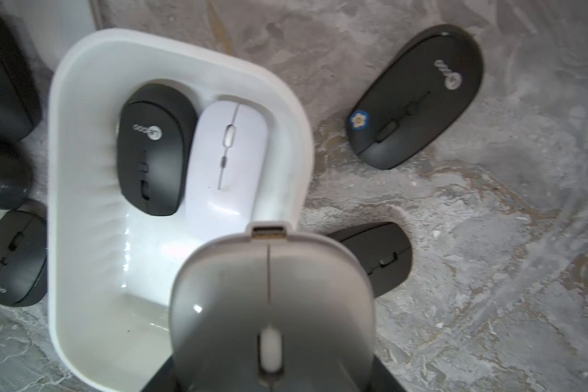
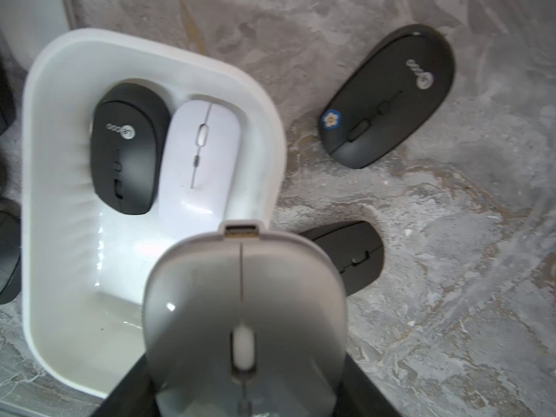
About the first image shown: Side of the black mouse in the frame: right.
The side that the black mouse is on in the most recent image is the right.
